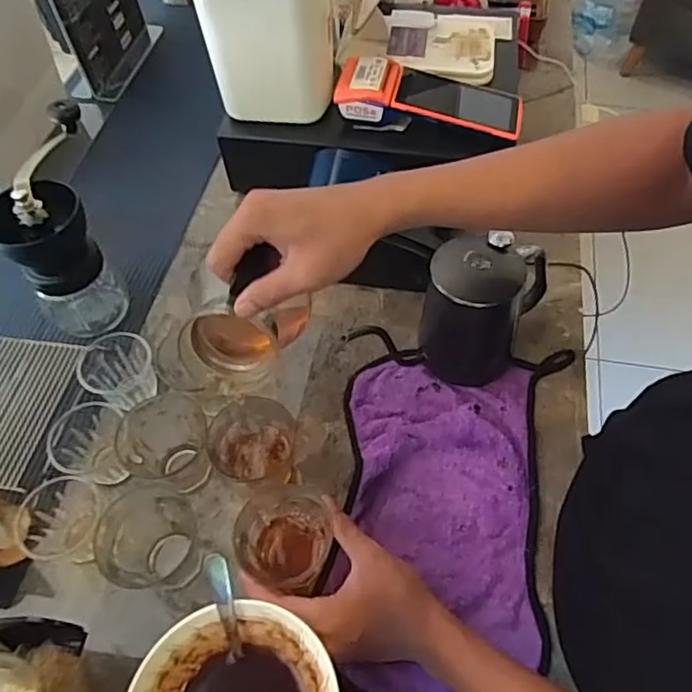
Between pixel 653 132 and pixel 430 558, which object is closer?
pixel 653 132

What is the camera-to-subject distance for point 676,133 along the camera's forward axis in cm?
38.1

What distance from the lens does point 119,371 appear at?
63.5 centimetres

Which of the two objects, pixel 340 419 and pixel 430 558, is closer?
pixel 430 558

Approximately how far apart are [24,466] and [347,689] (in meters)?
0.34

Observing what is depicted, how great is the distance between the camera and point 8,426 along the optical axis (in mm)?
578

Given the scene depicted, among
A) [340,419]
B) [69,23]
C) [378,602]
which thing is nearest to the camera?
[378,602]

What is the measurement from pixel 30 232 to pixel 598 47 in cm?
262.3

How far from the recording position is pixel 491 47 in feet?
2.52

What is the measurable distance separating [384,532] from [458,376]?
0.580ft

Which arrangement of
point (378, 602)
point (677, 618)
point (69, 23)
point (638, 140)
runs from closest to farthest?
point (677, 618) → point (638, 140) → point (378, 602) → point (69, 23)

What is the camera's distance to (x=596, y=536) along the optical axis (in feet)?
1.25

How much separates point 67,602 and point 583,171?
55.5cm

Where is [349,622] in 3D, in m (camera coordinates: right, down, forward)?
(0.004, 0.205, 0.449)

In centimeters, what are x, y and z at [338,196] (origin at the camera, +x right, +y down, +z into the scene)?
(-0.4, -10.4, 40.8)

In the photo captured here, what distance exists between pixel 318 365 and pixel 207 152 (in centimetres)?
59.0

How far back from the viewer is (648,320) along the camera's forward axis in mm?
1399

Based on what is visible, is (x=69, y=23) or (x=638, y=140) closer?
(x=638, y=140)

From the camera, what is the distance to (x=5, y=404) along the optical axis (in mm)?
588

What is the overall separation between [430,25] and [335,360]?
49.6 centimetres

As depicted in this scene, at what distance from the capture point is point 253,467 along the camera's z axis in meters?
0.55

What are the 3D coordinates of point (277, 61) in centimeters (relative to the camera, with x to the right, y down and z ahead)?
(-7.6, -32.0, 66.3)

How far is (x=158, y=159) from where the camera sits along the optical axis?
40.12 inches
